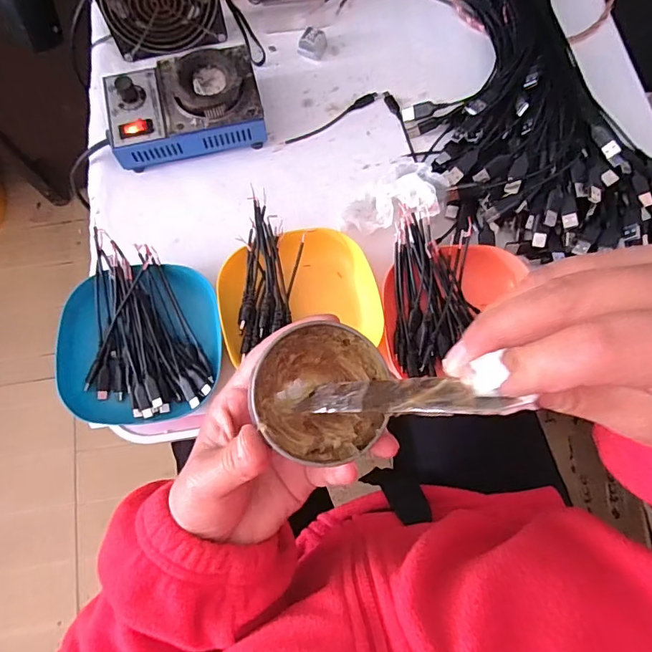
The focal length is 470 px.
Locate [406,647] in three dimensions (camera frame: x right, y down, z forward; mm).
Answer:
(37, 147, 217)

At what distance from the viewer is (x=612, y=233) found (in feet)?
1.414

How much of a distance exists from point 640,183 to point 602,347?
0.411 meters

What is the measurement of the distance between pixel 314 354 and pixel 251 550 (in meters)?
0.121

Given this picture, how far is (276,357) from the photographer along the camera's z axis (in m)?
0.222

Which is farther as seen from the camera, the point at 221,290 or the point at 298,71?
the point at 298,71

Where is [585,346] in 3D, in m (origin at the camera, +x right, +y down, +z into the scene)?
(0.076, 0.006, 0.139)

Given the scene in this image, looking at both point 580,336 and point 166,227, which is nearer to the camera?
point 580,336

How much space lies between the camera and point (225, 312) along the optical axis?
0.418 metres

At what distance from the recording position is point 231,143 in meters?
0.488

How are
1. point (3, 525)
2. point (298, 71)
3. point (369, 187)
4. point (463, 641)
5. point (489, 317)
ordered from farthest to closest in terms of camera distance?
point (3, 525), point (298, 71), point (369, 187), point (463, 641), point (489, 317)

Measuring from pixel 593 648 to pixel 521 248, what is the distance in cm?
33.9

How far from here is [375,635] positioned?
236 millimetres

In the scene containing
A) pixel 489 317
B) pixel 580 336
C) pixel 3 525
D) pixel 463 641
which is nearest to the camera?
pixel 580 336

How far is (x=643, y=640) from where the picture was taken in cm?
20.3

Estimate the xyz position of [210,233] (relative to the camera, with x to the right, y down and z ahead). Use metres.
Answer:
(-0.116, -0.093, 0.477)

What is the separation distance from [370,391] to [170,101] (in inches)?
15.83

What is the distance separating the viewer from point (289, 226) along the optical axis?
1.551ft

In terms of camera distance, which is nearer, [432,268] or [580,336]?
[580,336]

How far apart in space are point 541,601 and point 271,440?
152mm

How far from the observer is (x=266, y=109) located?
51.4 cm

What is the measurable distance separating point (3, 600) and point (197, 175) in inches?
34.07

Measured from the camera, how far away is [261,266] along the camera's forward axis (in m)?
0.431
